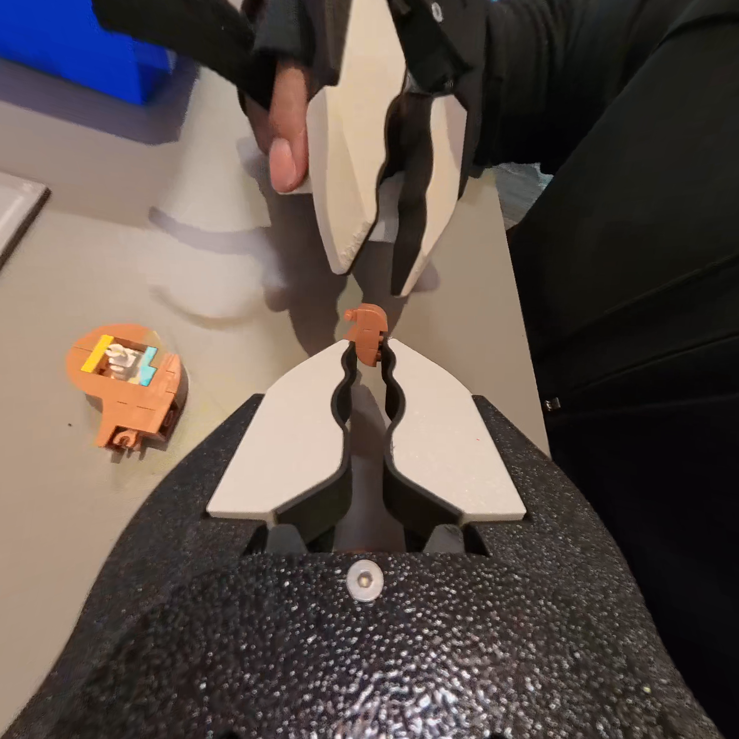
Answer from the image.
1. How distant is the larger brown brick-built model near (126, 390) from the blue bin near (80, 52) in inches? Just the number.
7.3
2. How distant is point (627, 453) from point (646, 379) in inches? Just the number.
1.7
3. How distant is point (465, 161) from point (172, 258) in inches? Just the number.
6.0
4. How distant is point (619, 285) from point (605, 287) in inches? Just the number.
0.3
